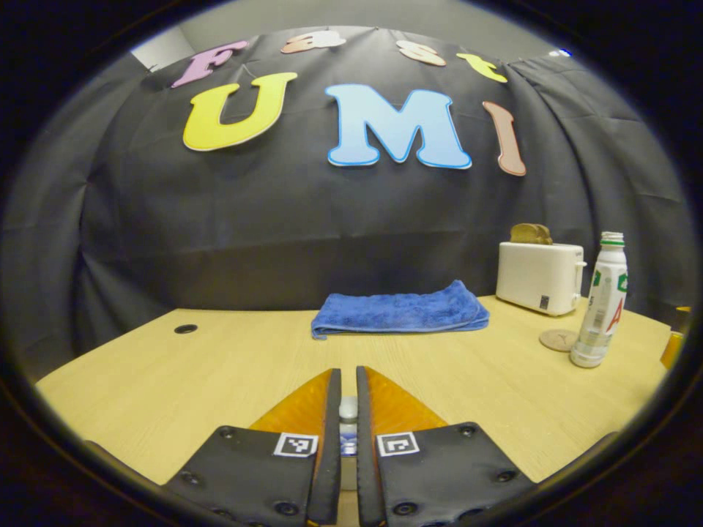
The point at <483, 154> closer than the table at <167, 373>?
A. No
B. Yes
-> A
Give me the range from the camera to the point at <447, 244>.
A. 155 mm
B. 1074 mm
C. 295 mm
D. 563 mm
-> D
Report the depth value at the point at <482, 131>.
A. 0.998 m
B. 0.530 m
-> B
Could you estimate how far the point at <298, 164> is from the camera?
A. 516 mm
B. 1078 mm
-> A
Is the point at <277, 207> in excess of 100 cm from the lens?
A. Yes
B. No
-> B
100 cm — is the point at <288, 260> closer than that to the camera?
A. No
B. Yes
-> B
